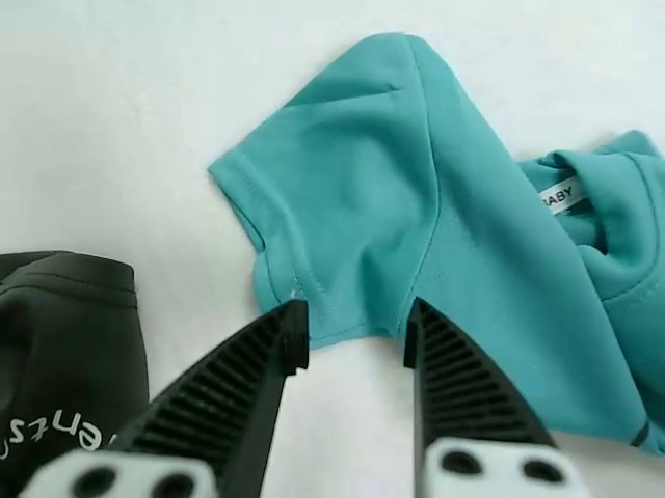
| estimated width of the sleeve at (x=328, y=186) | 8 cm. |
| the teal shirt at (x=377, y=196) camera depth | 19 cm. |
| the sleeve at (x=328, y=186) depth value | 20 cm. |
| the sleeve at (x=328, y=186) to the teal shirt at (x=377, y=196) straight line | 2 cm. |
